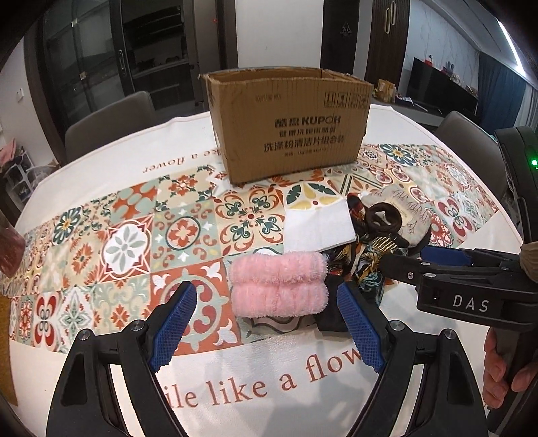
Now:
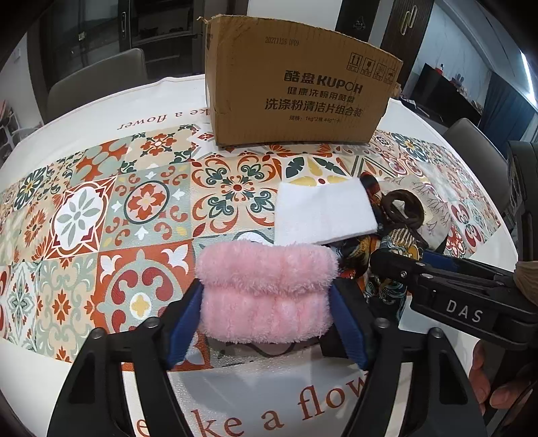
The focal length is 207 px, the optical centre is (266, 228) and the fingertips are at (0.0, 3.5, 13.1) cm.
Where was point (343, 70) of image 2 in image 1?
[321, 108]
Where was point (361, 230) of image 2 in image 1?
[344, 240]
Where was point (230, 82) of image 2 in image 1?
[234, 137]
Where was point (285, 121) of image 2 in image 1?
[282, 158]
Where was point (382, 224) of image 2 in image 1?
[366, 233]
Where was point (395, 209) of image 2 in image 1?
[378, 218]
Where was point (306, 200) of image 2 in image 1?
[303, 222]
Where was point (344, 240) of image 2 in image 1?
[333, 248]
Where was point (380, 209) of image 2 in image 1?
[364, 222]
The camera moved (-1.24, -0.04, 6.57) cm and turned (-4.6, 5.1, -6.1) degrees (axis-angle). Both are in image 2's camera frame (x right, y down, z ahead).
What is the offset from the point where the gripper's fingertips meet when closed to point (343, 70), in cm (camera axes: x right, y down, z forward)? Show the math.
Match in image 1: (321, 108)
Lens distortion: too large to triangulate
Depth by eye ≈ 16.3 cm
Right of the camera ≈ 8.3 cm
Down from the camera ≈ -17.1 cm
Offset = (right, down, depth) - fingertips = (8.3, -17.1, 16.3) - (0.0, 3.5, 13.1) = (8.3, -20.6, 3.2) cm
Is that point where the fingertips would close? no
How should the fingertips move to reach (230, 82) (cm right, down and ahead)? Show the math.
Match in image 1: (234, 137)
Lens distortion: too large to triangulate
Depth by eye ≈ 15.5 cm
Right of the camera ≈ -3.4 cm
Down from the camera ≈ -13.5 cm
Offset = (right, down, depth) - fingertips = (-3.4, -13.5, 15.5) - (0.0, 3.5, 13.1) = (-3.4, -17.0, 2.4) cm
Is that point where the fingertips would close? no
